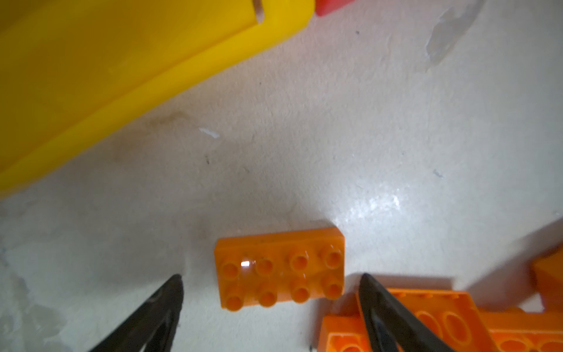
Need the left-right offset of the orange brick near (x=272, y=268) wrt the fingertips.
Looks like 2 millimetres to the right.
Would you say the yellow bin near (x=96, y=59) is left or right of the gripper?
That's left.
In the hand cam, gripper up or down to aim squarely at the yellow bin?
Needs to go up.
